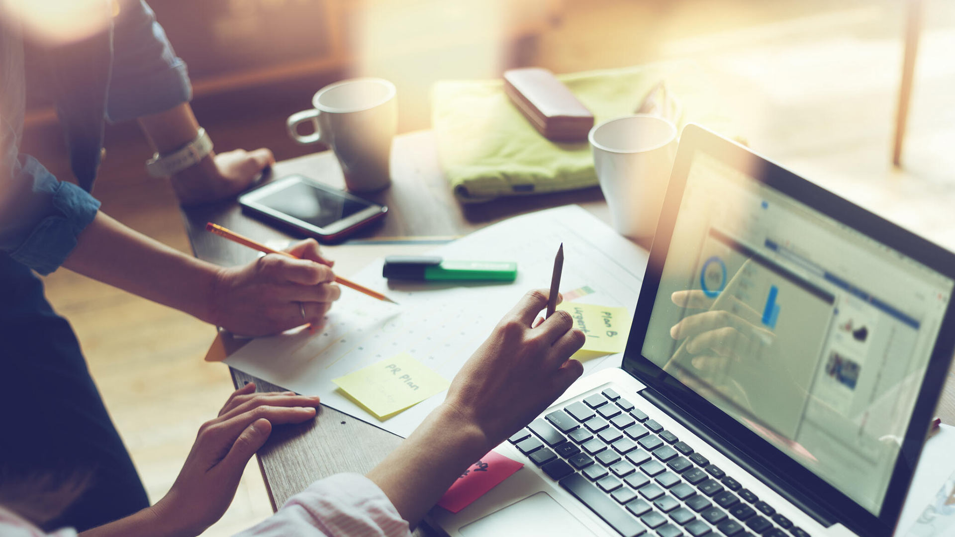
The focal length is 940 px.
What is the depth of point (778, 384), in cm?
57.3
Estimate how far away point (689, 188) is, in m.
0.610
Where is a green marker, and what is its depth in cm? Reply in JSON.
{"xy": [447, 269], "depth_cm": 78.8}
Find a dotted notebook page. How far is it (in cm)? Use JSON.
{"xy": [449, 309], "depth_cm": 76.3}
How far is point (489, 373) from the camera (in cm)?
61.8
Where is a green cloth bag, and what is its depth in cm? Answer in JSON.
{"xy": [537, 159], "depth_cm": 92.0}
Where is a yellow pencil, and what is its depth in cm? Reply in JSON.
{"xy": [270, 250], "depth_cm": 78.9}
